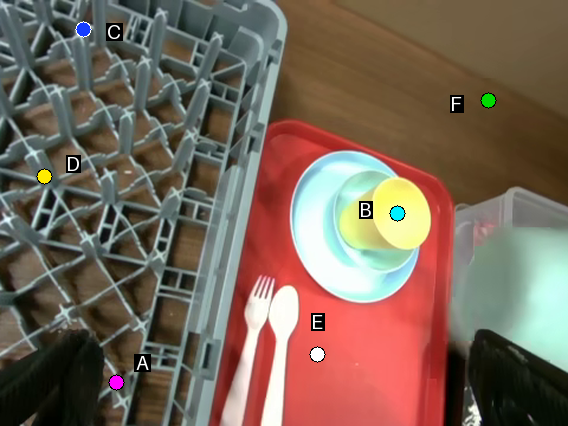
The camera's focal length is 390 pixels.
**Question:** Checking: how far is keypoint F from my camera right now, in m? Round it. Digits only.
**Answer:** 0.65

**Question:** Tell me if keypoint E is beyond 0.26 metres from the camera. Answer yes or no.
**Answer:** yes

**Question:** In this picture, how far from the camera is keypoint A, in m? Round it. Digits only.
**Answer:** 0.33

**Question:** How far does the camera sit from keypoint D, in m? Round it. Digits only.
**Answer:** 0.32

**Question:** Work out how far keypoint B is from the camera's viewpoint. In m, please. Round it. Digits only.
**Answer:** 0.40

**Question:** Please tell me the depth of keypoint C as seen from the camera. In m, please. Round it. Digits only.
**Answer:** 0.39

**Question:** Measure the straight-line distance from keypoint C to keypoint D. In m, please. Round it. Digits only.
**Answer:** 0.17

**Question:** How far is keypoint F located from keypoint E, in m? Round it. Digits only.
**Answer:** 0.52

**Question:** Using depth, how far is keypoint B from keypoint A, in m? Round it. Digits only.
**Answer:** 0.31

